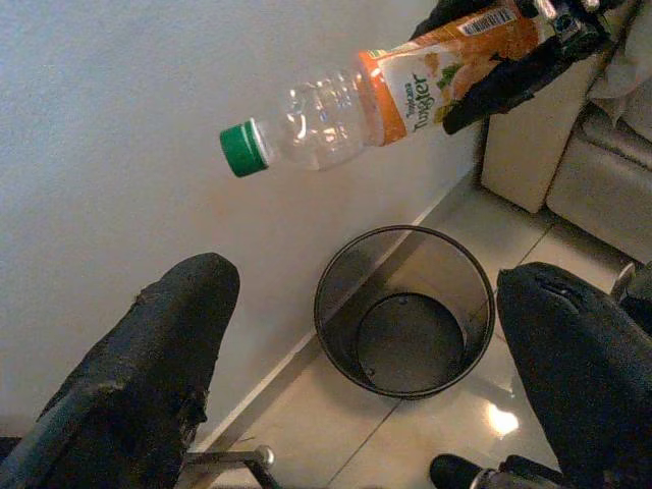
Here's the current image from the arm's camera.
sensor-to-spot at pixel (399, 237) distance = 0.77 m.
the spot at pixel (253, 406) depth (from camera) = 0.76 m.
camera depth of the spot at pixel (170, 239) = 0.38 m.
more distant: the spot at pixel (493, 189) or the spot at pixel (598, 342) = The spot at pixel (493, 189).
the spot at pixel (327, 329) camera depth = 0.74 m.
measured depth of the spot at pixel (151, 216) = 0.35 m.
